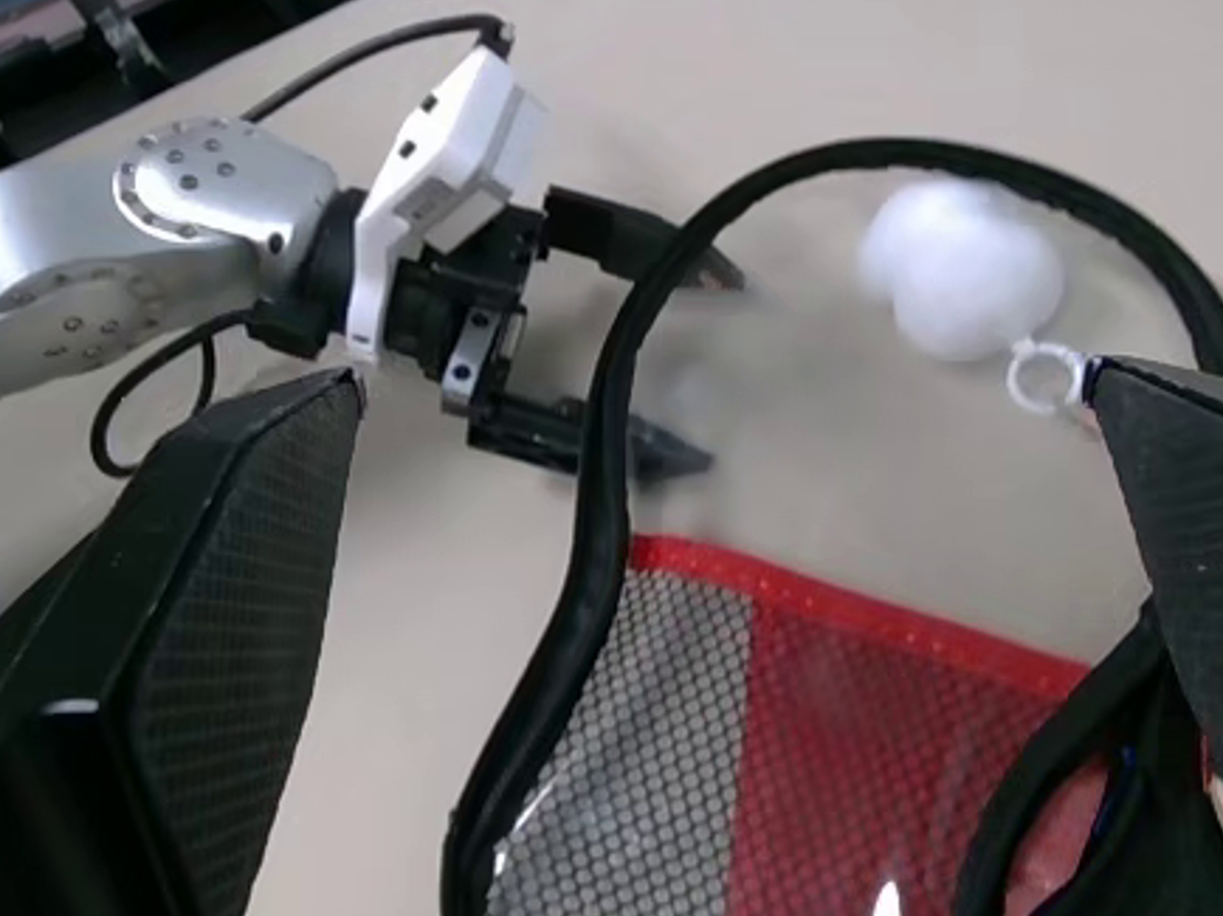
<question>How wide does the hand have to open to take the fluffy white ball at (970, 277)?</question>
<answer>2.3 inches.</answer>
